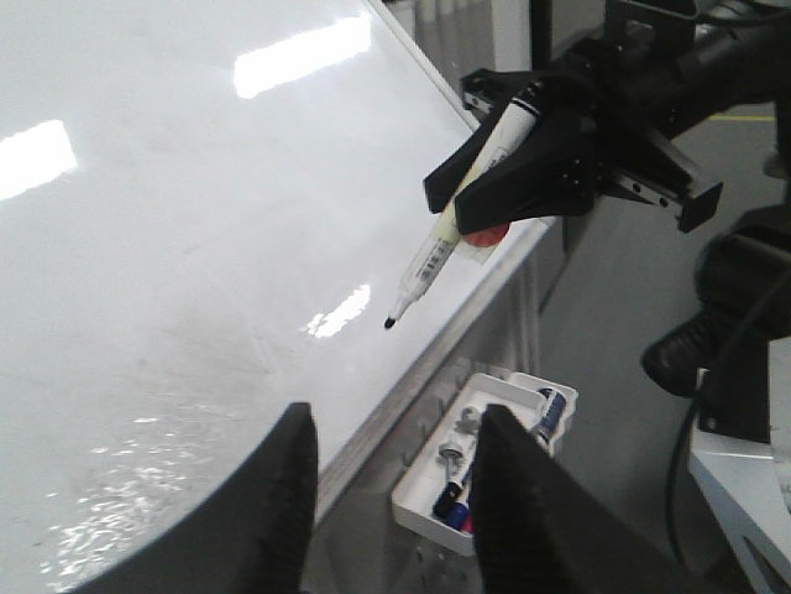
In the left-right direction, the marker seen at [520, 116] is displaced from the claw by 6.4cm right.
Measured along the approach axis, the fingertips are short of the marker seen at [520, 116] by 20.8cm.
